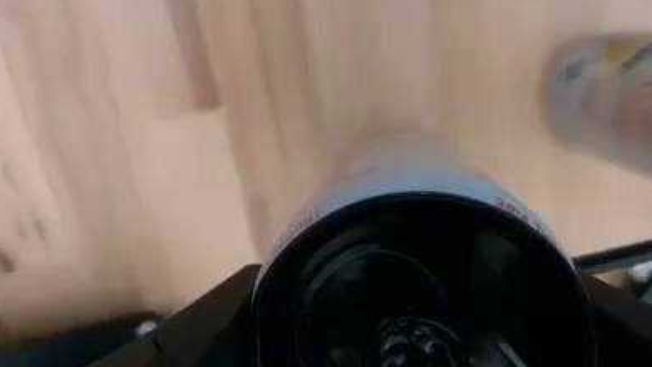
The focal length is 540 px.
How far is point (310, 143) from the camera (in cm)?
29.1
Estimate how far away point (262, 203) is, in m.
0.296
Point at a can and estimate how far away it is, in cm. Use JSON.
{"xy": [421, 315], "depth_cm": 8.2}
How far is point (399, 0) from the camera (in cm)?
23.4
